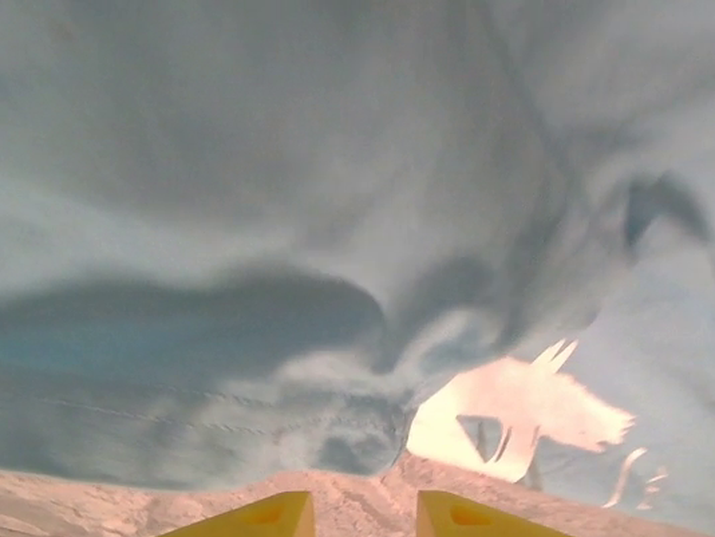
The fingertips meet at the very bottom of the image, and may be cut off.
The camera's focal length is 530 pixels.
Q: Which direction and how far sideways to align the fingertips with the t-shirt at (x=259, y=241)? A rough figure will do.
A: 1 in to the left.
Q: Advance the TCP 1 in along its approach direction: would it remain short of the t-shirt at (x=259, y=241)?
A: Yes.
